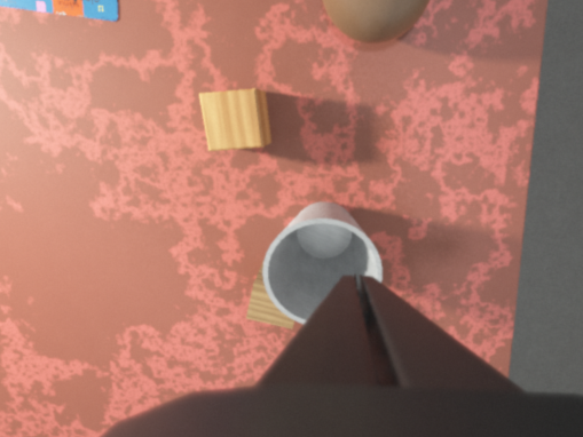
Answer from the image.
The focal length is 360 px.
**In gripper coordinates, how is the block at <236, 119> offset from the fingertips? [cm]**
left: 7.0, then up: 4.8, then forward: 13.8

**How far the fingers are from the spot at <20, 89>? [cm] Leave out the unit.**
30.4

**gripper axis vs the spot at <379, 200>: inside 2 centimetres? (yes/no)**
no

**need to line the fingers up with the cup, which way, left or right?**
left

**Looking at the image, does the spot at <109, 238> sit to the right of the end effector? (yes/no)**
no

